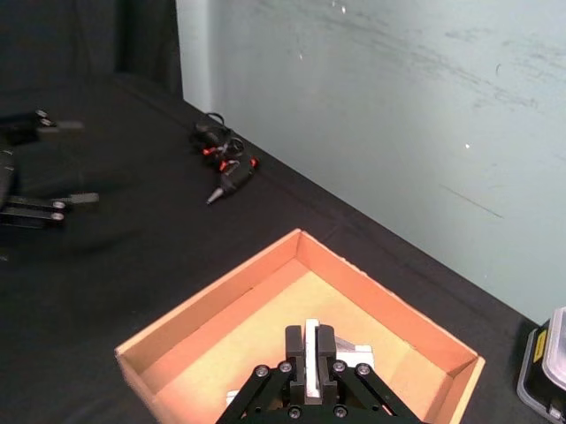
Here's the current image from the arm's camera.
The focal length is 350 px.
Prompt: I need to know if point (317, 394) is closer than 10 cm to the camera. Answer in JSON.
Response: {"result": false}

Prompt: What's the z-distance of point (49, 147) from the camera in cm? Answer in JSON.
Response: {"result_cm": 47.2}

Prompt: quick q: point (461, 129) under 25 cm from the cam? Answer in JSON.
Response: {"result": false}

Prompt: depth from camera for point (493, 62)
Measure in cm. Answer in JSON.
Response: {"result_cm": 52.4}

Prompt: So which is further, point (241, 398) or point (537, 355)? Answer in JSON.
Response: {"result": "point (537, 355)"}

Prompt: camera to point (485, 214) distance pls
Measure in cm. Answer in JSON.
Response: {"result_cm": 61.9}

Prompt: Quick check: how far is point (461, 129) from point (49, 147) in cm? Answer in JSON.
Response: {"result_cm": 63.8}

